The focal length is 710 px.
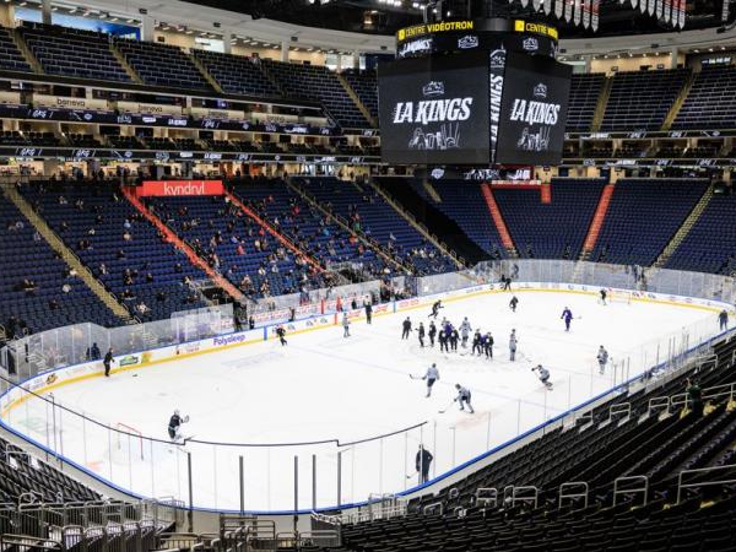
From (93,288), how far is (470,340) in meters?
15.3

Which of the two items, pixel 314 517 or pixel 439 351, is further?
pixel 439 351

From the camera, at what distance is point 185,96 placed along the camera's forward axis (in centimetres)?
3949

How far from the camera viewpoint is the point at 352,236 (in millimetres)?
41741

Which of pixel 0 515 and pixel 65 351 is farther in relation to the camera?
pixel 65 351

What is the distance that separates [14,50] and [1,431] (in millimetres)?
23592

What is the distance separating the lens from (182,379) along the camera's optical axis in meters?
23.5

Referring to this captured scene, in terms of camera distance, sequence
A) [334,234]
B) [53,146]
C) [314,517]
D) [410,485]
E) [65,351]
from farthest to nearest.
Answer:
[334,234] > [53,146] > [65,351] > [410,485] > [314,517]

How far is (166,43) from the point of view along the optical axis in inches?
1815

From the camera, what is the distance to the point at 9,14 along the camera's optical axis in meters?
38.3

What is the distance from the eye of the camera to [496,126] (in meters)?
17.7

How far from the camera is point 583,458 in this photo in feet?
44.9

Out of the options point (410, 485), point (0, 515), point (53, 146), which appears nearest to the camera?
point (0, 515)

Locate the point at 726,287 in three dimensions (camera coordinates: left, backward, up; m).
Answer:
(-17.07, -34.08, -0.55)

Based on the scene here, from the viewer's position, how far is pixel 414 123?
18.5m

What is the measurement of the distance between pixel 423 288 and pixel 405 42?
20.6 meters

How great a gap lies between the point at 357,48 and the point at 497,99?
128 ft

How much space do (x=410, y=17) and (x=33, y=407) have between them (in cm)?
3814

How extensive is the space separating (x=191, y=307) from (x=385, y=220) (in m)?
19.2

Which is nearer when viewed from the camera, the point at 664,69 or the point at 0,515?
the point at 0,515

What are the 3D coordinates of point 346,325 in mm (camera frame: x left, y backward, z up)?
(903, -29723, -2081)

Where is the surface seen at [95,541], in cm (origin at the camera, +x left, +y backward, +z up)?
(368, -952, -358)

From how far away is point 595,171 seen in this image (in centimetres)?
5305
